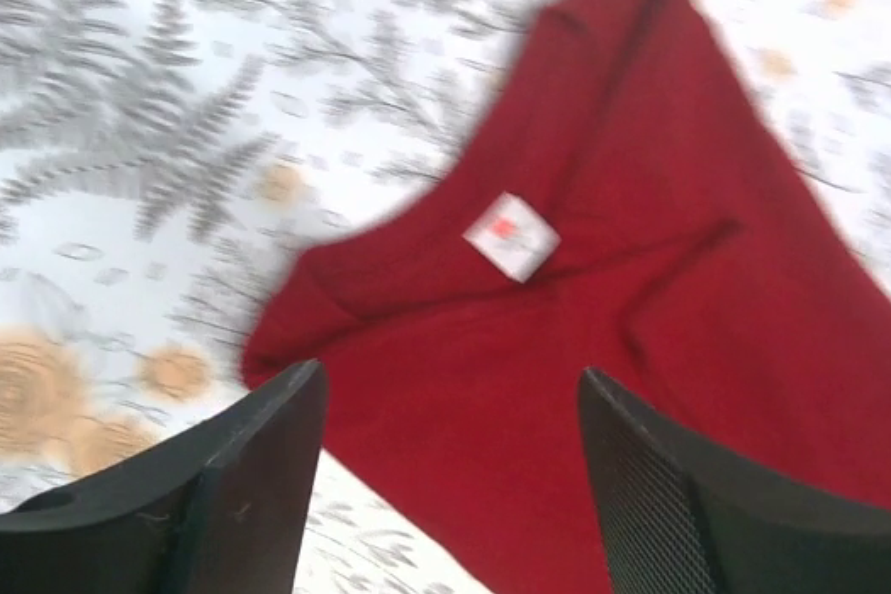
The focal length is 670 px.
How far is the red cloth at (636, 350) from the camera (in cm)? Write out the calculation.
True span ≈ 23.7 cm
Edge pixels: (400, 509), (827, 223)
Apparent span = sqrt((827 - 400)^2 + (509 - 223)^2) = 514 px
Depth = focal length * true span / apparent span = 670 * 23.7 / 514 = 30.9 cm
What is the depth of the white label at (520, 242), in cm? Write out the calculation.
True span ≈ 3.1 cm
Edge pixels: (486, 212), (542, 262)
Apparent span = sqrt((542 - 486)^2 + (262 - 212)^2) = 75 px
Depth = focal length * true span / apparent span = 670 * 3.1 / 75 = 27.7 cm
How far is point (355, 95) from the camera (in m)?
0.25
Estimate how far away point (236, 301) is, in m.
0.25
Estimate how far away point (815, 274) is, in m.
0.32
